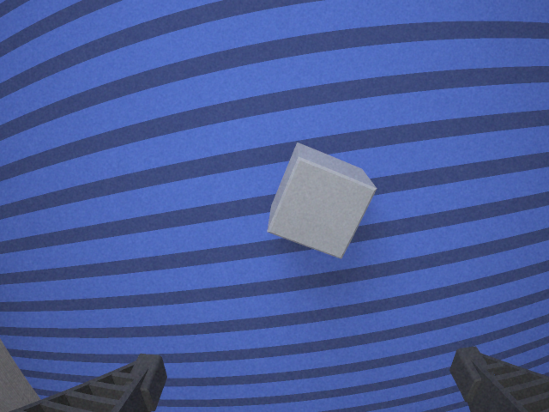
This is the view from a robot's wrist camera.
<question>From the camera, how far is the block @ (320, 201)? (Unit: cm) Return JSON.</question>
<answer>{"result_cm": 15.0}</answer>
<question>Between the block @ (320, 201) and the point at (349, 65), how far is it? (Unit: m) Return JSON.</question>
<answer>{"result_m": 0.070}</answer>
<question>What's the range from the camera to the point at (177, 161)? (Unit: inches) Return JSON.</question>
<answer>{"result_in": 7.3}</answer>
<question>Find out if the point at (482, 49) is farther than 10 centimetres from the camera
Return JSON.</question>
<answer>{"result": true}</answer>
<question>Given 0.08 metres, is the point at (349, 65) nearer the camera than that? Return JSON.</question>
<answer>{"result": false}</answer>
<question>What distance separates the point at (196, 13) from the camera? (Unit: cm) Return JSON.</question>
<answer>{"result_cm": 15.7}</answer>
